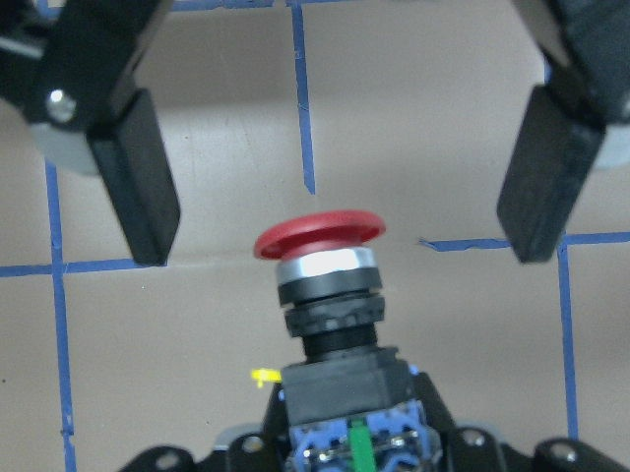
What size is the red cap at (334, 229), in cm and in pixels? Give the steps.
True span ≈ 3.7 cm
Endpoints: (254, 245), (382, 220)
Span in the image = √((382 − 254)² + (245 − 220)²) = 130 px
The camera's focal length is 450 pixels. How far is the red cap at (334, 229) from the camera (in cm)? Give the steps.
Depth = focal length × true span ÷ span in the image = 450 × 3.7 ÷ 130 = 12.8 cm
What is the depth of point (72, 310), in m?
0.425
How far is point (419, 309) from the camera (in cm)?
43.4
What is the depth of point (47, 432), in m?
0.423
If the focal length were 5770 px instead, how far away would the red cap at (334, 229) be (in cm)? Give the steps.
Depth = focal length × true span ÷ span in the image = 5770 × 3.7 ÷ 130 = 164.2 cm
